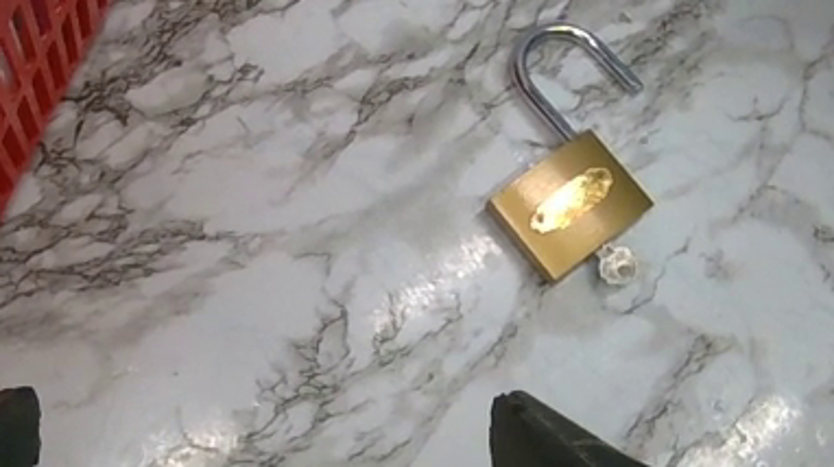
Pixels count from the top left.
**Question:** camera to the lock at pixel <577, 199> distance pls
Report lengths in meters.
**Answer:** 0.411 m

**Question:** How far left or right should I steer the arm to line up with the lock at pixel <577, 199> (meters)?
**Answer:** Right by 0.141 m

